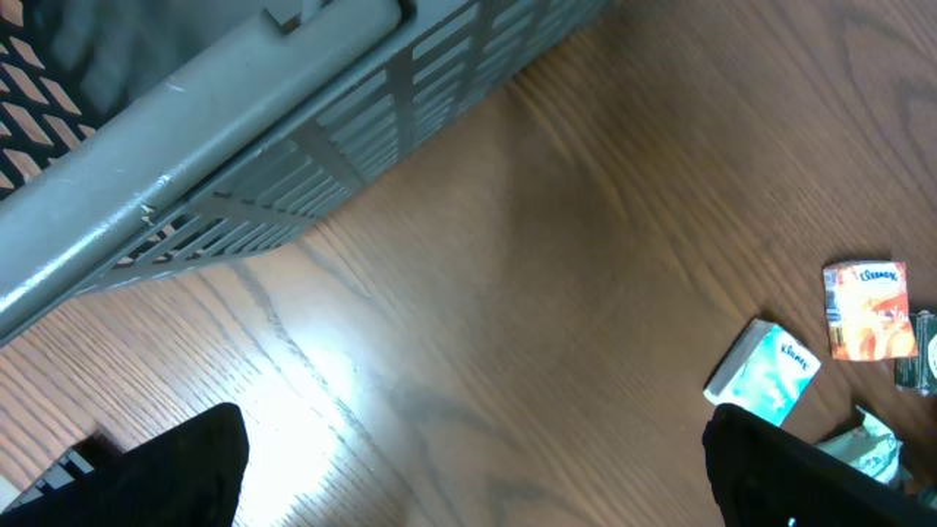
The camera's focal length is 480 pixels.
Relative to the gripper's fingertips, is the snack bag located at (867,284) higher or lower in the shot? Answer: Higher.
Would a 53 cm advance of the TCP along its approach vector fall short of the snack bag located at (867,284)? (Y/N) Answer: N.
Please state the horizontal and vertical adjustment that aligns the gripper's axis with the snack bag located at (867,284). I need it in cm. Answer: 29.7 cm to the right, 9.7 cm down.
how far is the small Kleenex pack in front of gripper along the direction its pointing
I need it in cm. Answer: Approx. 20.9 cm.
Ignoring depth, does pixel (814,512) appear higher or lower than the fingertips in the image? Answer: Lower.
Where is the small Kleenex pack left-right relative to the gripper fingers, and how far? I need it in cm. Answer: 21.9 cm to the right.
